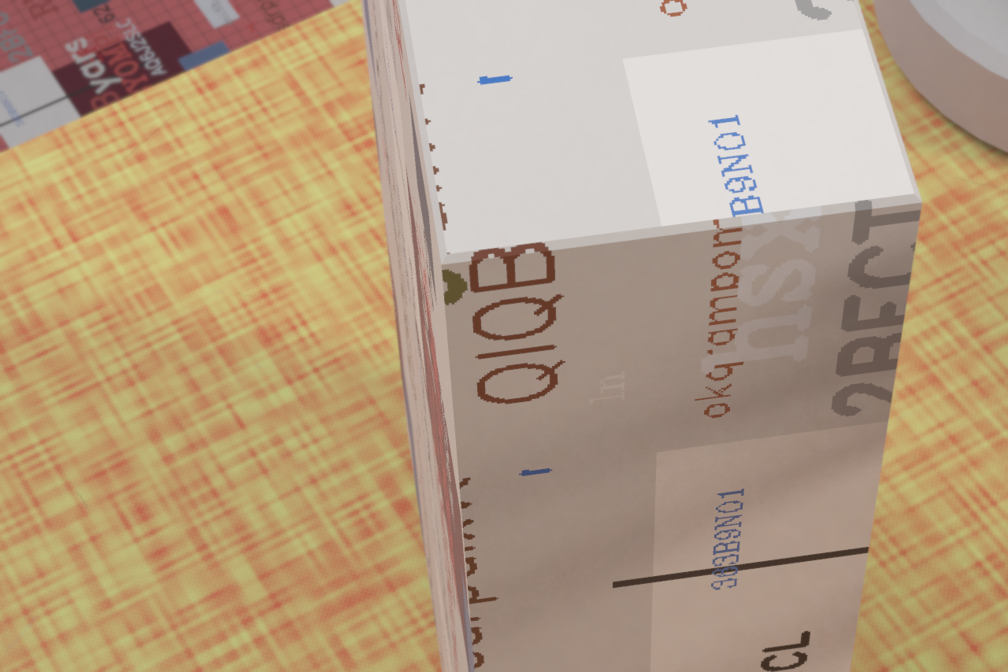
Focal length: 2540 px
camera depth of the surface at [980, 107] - 690 millimetres
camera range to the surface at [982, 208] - 689 millimetres
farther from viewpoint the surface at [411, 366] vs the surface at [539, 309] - the surface at [411, 366]
